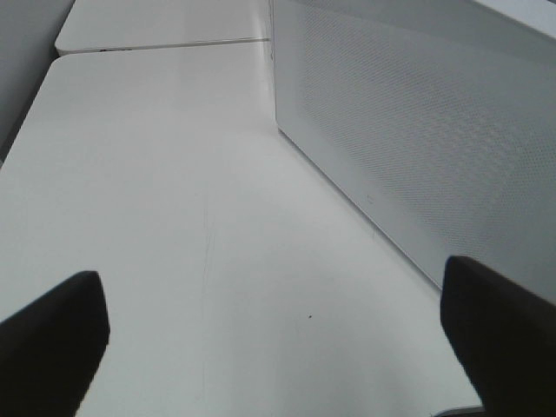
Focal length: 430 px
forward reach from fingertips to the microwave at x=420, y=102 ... 8 in
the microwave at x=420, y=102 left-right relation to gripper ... right
